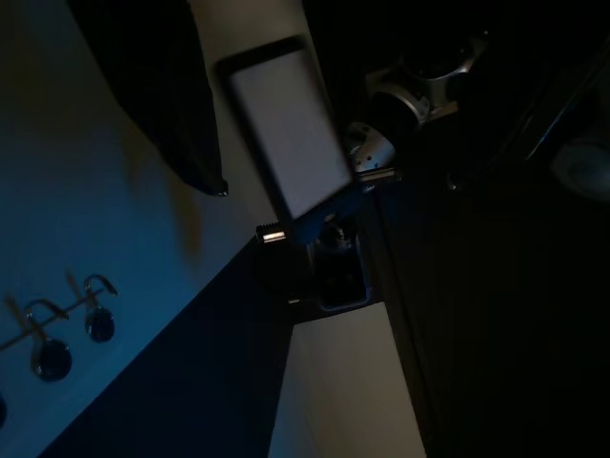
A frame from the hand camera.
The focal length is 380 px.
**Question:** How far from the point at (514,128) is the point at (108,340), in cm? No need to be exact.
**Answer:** 28 centimetres

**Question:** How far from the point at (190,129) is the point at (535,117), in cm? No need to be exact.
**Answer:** 7 centimetres

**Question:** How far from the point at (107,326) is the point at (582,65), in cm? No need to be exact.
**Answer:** 29 centimetres

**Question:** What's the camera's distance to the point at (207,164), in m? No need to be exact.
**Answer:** 0.10 metres

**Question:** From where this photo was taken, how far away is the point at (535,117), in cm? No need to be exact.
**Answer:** 7 centimetres

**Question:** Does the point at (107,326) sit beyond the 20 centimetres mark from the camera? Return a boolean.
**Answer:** True

